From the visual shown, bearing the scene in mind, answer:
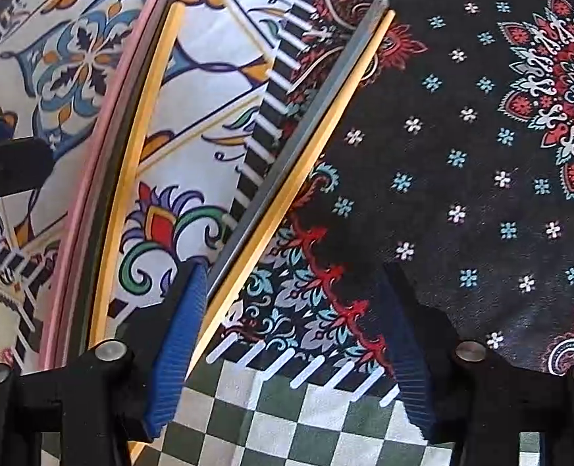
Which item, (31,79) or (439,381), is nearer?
(439,381)

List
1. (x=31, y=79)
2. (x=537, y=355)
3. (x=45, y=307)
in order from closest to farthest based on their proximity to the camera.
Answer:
(x=537, y=355) → (x=45, y=307) → (x=31, y=79)

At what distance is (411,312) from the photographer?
94 millimetres

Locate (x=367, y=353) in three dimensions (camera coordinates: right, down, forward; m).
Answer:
(0.026, 0.041, 0.129)

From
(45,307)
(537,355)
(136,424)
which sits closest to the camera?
(136,424)

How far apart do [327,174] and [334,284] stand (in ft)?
0.127

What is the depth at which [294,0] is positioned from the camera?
15.9 cm

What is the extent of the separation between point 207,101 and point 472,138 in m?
0.105

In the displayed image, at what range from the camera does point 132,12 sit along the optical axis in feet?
0.570

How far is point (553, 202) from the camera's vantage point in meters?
0.127

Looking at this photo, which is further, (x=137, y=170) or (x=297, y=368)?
(x=137, y=170)

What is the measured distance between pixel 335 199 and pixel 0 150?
11.6 centimetres

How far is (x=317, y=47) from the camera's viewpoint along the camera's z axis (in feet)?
0.502

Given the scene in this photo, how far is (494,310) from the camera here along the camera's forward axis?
4.89 inches

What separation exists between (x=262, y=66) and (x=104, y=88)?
7.7cm

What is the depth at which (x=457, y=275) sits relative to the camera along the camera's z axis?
0.129 meters

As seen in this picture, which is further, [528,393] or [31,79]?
[31,79]

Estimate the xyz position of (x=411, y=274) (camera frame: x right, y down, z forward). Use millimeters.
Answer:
(42, 15, 132)

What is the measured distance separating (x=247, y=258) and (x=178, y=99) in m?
0.074

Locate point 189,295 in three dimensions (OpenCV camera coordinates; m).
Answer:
(-0.025, 0.017, 0.103)

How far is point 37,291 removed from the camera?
0.153 meters

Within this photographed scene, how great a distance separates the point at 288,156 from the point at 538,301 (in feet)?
0.343

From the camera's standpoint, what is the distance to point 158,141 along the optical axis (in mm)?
156
